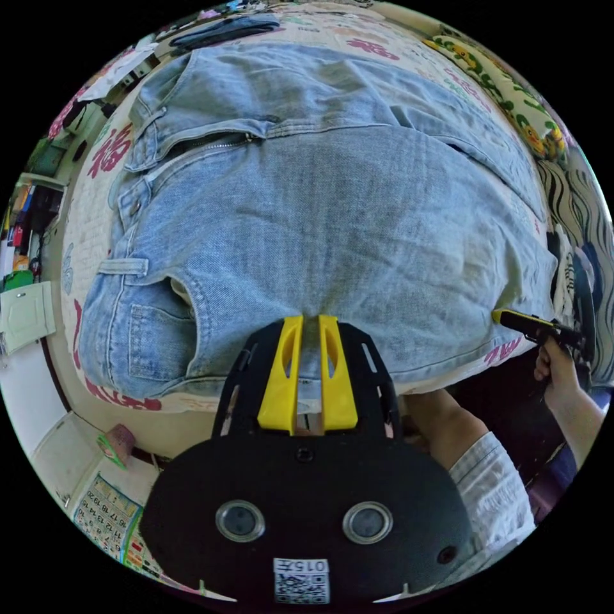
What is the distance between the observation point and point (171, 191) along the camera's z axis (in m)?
0.112

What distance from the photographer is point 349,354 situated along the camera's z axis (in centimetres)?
9.1

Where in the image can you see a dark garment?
(224, 29)

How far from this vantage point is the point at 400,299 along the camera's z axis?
0.496 feet

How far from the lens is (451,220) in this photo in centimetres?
14.2

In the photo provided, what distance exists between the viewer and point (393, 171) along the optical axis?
11.4cm

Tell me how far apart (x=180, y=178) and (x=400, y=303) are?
23.5cm

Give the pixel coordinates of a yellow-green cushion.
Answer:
[506,83]

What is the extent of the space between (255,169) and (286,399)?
164mm

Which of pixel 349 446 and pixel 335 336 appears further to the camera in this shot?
pixel 335 336

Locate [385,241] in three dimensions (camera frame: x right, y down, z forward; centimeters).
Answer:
(6.4, -6.0, 13.6)

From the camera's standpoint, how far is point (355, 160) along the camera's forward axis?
11.1cm

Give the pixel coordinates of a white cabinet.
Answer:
(25, 313)

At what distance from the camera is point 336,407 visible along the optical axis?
0.066 m

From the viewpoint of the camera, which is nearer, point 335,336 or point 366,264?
point 335,336

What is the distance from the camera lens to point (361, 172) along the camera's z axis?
0.115m

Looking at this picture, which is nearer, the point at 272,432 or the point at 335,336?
the point at 272,432

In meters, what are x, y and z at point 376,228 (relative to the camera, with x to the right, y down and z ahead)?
(0.055, -0.070, 0.133)

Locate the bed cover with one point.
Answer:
(89, 211)

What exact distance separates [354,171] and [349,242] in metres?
0.060

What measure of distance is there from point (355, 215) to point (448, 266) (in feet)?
0.386

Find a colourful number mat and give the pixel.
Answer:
(105,511)
